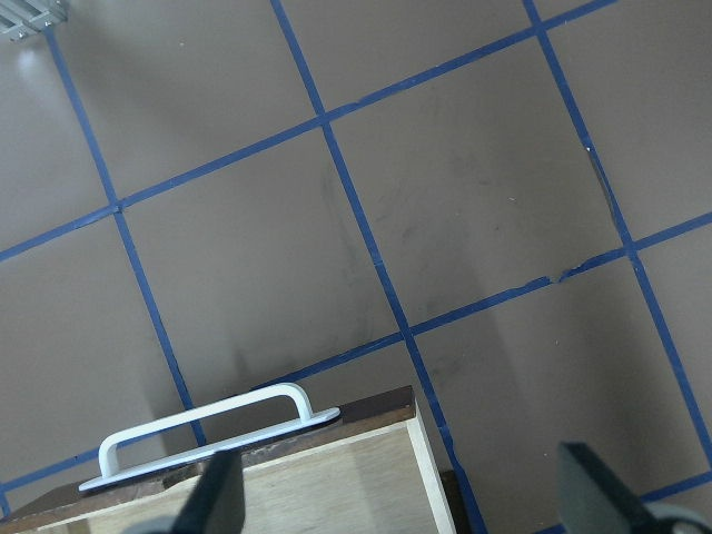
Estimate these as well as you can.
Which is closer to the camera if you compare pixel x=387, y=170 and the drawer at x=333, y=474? The drawer at x=333, y=474.
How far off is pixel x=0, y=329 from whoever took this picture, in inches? 22.3 in.
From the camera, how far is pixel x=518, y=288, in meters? 0.526 m.
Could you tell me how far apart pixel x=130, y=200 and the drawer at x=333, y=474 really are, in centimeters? 35.9 cm.
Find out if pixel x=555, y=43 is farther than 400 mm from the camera Yes.
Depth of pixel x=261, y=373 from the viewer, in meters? 0.546 m.
